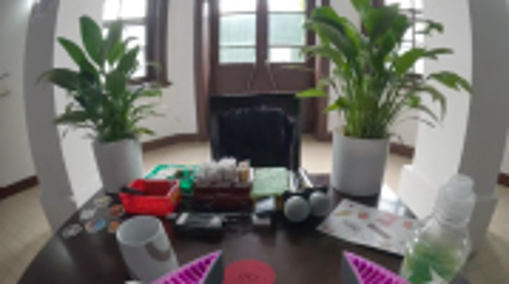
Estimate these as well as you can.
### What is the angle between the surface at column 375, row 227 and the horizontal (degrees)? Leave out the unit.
3

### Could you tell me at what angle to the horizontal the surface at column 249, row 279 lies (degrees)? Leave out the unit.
1

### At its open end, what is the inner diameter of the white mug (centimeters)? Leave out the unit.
8

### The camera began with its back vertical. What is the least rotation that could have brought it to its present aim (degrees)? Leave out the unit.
17

